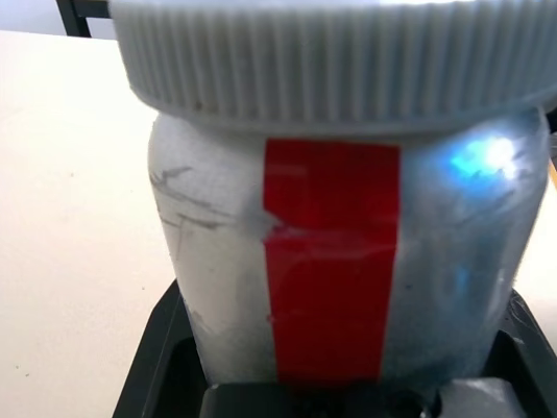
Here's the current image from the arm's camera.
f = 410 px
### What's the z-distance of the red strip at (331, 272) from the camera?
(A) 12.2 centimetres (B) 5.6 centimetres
B

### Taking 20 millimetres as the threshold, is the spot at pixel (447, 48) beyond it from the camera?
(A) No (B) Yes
B

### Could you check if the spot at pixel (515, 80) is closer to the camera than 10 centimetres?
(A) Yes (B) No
A

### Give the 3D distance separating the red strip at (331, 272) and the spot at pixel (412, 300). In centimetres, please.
1.3 centimetres

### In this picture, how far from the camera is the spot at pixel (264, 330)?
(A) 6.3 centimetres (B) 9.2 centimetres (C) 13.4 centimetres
A

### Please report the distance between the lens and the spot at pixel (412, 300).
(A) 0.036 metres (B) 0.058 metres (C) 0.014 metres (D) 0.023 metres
B

